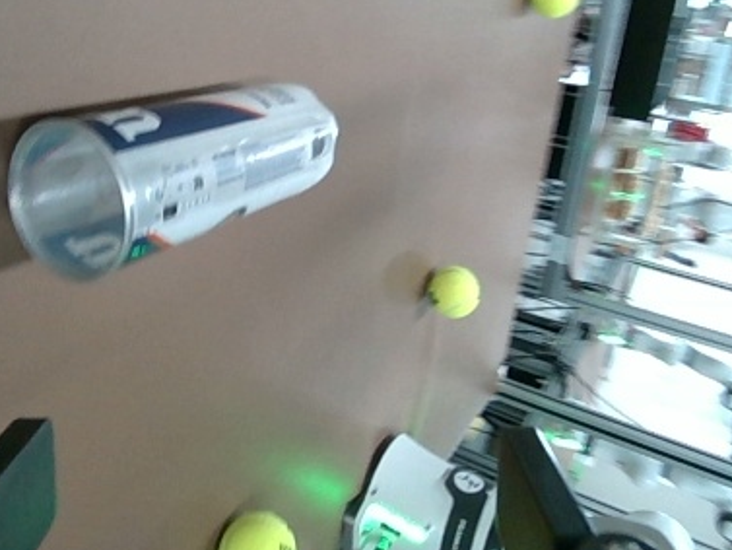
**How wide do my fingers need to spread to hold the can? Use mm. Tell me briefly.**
The can is approximately 75 mm in width.

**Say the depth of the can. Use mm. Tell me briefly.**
The can sits 363 mm from the camera.

